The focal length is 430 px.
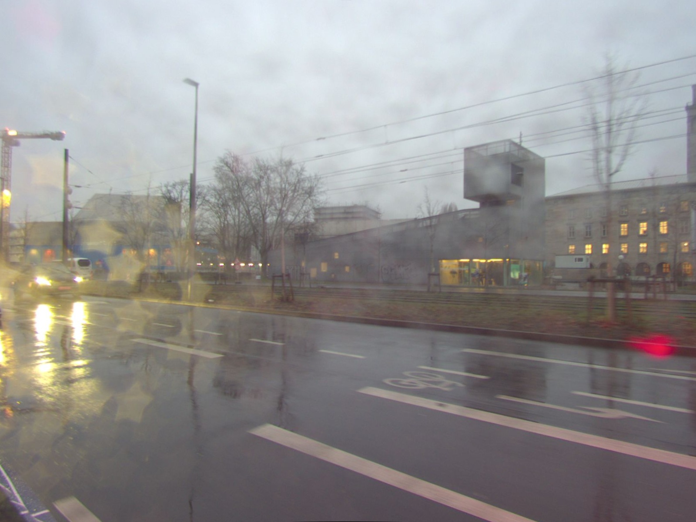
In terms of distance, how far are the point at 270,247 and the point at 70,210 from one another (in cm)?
4840

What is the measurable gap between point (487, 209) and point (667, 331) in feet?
99.0

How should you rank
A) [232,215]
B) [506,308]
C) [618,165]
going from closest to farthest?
[618,165]
[506,308]
[232,215]

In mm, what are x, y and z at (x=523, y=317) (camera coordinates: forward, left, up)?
(10325, -4175, -1318)

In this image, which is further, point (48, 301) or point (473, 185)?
point (473, 185)

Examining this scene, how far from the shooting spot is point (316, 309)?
13.4 metres

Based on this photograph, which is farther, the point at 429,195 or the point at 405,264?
the point at 405,264

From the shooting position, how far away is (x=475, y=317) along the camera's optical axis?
1095 cm

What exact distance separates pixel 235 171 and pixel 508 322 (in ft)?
194

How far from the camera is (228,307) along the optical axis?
14530 millimetres

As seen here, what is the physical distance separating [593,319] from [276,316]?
8.34 meters

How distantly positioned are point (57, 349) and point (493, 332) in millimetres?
8300

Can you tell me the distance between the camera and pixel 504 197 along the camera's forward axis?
43922 mm

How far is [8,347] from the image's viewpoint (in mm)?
8110

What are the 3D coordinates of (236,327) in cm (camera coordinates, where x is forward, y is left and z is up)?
(1051, 269, -156)

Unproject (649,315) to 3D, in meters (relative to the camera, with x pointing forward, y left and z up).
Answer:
(11.00, -7.65, -1.34)

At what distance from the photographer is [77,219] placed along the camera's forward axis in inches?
1125

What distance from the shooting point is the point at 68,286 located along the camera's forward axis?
21.1 m

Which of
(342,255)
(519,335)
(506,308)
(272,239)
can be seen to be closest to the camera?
(519,335)

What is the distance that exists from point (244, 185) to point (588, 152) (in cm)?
5799

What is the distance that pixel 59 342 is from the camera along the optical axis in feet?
28.4

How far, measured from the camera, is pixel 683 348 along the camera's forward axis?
22.6 ft
